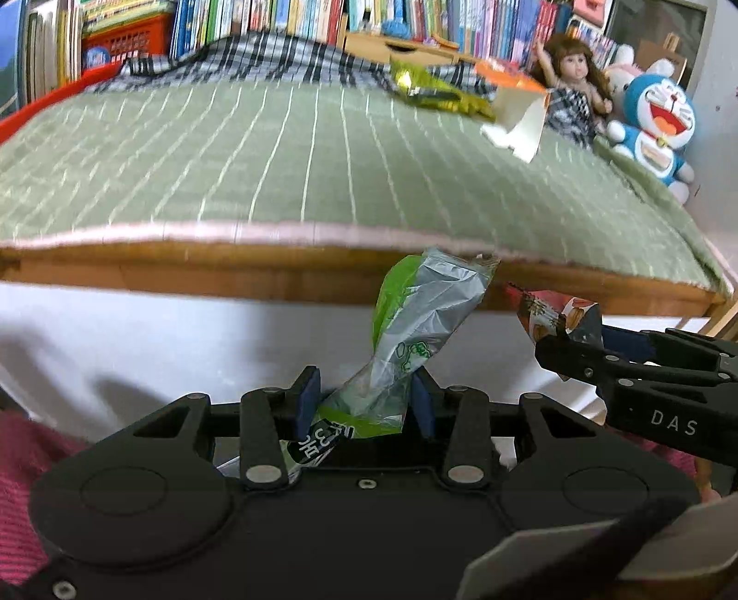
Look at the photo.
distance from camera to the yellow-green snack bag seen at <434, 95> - 37 centimeters
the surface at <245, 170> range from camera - 23 centimeters
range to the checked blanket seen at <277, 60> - 57 centimeters
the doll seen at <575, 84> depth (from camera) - 55 centimeters
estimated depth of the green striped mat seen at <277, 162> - 24 centimeters
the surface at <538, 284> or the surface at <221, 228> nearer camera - the surface at <221, 228>
